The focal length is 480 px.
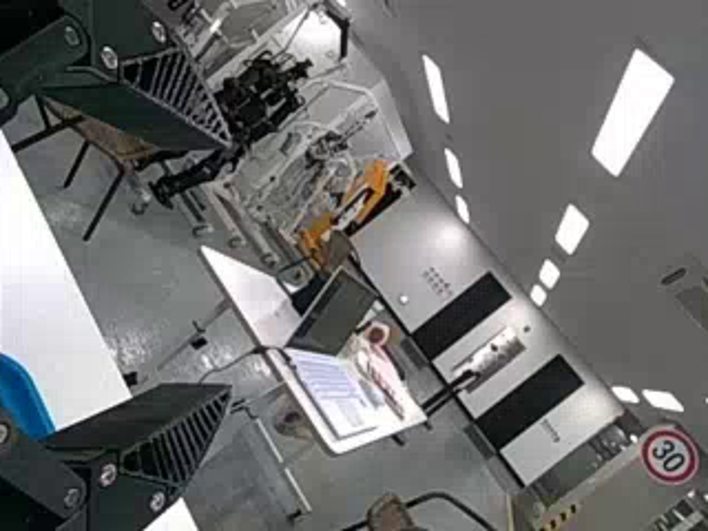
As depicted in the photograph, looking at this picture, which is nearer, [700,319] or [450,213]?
[700,319]

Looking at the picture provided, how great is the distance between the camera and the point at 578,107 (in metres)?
3.32

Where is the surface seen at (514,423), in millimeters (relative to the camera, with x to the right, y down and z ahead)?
(2781, 2747, 8097)

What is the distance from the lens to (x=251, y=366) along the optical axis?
288.8 cm

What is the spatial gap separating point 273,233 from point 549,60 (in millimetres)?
3363

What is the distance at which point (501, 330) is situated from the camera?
8.17m

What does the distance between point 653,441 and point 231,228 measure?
13.281 ft

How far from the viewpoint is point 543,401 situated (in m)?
8.07

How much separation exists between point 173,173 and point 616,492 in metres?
7.02

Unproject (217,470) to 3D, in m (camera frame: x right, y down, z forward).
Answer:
(-0.514, 0.782, 1.885)

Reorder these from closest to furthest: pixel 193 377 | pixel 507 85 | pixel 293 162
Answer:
pixel 193 377, pixel 507 85, pixel 293 162

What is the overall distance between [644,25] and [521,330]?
6.46m

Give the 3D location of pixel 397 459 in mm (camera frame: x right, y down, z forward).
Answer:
(369, 1636, 4038)

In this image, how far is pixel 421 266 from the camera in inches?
330.21

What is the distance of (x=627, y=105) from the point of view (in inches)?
106.07

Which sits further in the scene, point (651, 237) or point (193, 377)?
point (651, 237)

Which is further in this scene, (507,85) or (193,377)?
(507,85)

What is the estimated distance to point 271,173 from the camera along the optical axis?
5455 mm

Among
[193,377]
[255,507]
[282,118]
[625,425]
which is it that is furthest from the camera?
[625,425]

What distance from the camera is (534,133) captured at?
4.18 m

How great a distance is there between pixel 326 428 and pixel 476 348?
755.7 centimetres

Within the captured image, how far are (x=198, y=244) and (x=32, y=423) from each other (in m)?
3.29

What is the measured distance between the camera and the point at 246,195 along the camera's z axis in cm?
533.5
